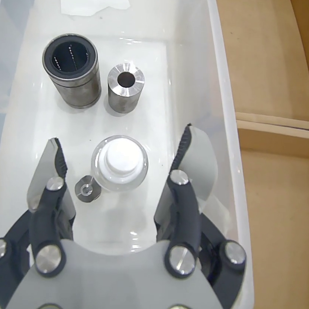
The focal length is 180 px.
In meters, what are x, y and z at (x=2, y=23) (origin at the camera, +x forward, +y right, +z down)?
(0.123, -0.133, -0.116)

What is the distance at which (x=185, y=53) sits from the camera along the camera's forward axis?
20.5 centimetres

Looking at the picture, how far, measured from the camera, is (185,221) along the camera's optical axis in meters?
0.075

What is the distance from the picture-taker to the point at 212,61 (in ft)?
0.500

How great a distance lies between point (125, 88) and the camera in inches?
6.88

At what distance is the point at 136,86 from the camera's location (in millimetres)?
177

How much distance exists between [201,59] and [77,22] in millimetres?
166

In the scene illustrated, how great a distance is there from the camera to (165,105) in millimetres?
239

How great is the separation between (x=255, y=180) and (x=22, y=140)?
297 millimetres

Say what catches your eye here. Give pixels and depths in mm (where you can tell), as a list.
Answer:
- dark linear bearing (72, 71)
- white cap (120, 164)
- small metal disc (88, 191)
- shorter steel bushing (126, 93): 175 mm
- clear plastic bin (224, 60)

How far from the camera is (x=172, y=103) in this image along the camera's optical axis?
24.0cm

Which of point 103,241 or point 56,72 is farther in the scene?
point 103,241

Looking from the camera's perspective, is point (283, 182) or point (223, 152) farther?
point (283, 182)

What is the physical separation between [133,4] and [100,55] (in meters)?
0.074

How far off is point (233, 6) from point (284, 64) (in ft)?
0.402

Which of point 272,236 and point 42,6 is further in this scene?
point 272,236

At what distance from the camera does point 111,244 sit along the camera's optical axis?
0.675ft

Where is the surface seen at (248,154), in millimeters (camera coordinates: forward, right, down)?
(249, 119, 0)
